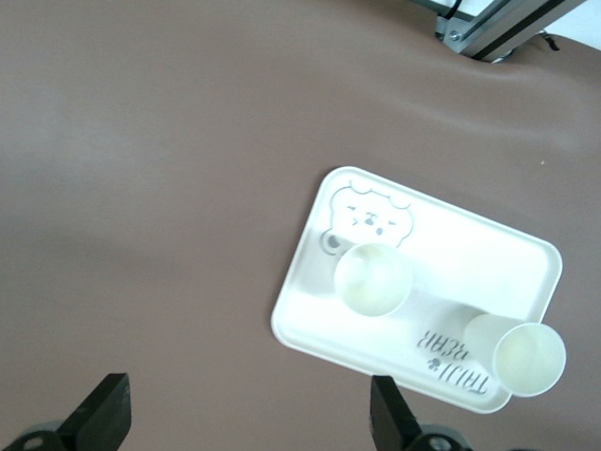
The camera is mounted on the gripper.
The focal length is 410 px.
you're the gripper. is the tray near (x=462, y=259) less than 20 centimetres from your fingertips? Return a boolean.
False
Which do the jaws come closer to, the corner cup near (x=525, y=357) or the bear-side cup near (x=370, y=279)?
The bear-side cup.
